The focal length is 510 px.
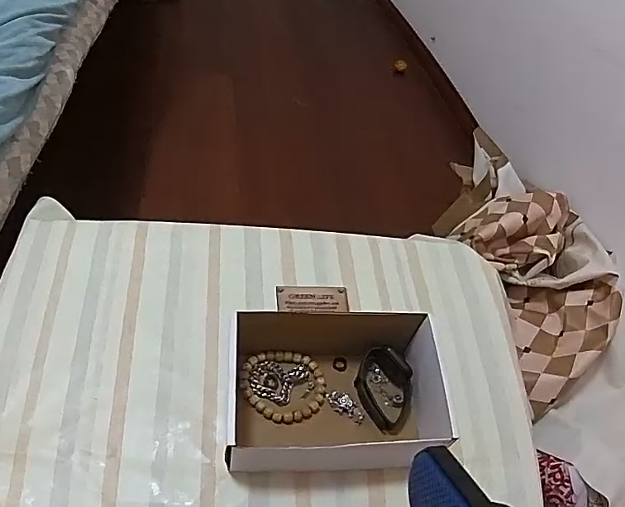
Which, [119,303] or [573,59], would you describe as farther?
[573,59]

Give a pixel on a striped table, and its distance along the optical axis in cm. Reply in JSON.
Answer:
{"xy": [114, 370], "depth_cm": 44.2}

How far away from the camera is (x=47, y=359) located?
436mm

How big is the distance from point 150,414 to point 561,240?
0.849 m

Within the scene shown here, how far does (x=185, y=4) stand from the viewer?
2.082 meters

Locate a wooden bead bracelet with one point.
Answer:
(263, 395)

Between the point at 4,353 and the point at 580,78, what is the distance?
120.7 cm

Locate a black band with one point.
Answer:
(387, 399)

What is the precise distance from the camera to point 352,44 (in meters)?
1.963

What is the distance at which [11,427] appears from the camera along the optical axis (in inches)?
15.08

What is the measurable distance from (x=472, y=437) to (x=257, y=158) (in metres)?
1.073

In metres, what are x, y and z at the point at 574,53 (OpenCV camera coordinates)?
(0.630, -0.465, 1.004)

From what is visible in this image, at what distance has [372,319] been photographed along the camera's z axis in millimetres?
450

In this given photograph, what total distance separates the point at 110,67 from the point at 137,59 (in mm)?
107

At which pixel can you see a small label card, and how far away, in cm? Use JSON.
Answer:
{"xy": [314, 297], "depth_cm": 53.4}

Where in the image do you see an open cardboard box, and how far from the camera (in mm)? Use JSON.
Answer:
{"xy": [438, 395], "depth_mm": 414}

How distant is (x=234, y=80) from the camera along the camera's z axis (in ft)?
5.434

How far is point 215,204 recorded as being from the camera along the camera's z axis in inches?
49.07

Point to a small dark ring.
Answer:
(339, 363)

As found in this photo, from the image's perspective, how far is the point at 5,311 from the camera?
461 millimetres

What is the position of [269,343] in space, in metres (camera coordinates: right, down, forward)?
(-0.039, 0.083, 0.463)

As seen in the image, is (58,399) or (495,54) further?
(495,54)

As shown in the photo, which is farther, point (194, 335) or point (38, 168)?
point (38, 168)
